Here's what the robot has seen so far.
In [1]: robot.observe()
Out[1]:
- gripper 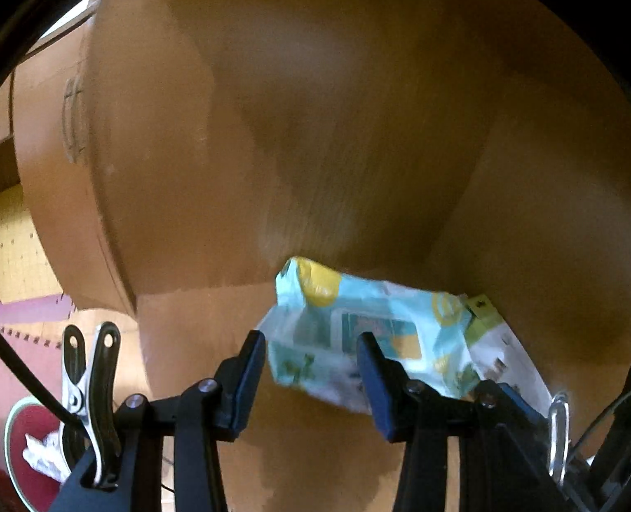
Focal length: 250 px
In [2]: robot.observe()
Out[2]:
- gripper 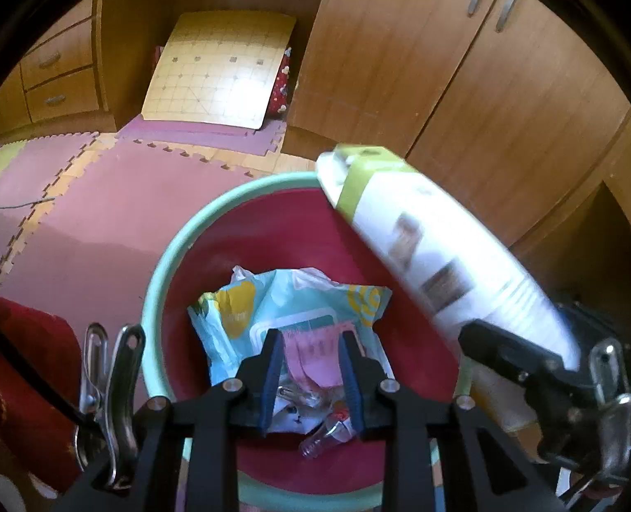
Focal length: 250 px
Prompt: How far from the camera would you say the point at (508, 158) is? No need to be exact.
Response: About 0.29 m.

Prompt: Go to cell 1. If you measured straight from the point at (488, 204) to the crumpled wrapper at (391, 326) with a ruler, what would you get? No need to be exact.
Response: Roughly 0.20 m in a straight line.

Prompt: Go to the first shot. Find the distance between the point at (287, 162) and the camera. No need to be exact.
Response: 0.18 m or so.

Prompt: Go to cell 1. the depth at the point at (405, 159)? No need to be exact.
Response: 0.22 m or so.

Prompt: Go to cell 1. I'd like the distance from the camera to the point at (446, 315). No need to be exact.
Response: Close to 0.23 m.

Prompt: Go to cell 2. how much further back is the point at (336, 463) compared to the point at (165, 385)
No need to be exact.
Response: About 0.05 m further away.

